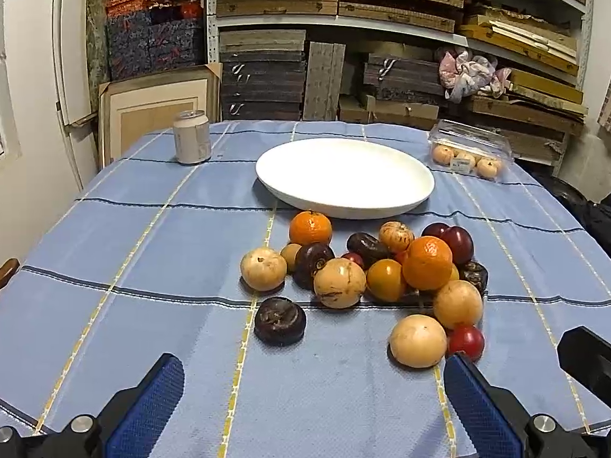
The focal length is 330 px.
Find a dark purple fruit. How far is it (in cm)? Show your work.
Position in the image: (279, 320)
Endpoints: (254, 318), (305, 323)
Apparent span = √((305 − 254)² + (323 − 318)²) = 51 px
Real span ≈ 4.2 cm
Distance = focal length × real span / apparent span = 330 × 4.2 / 51 = 27.2 cm
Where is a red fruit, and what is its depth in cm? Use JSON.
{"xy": [464, 339], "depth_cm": 24.1}
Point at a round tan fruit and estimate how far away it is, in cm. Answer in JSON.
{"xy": [417, 339], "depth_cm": 23.6}
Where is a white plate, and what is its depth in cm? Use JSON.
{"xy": [335, 177], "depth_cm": 49.4}
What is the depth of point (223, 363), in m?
0.242
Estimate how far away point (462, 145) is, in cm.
57.5
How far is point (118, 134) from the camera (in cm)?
128.7
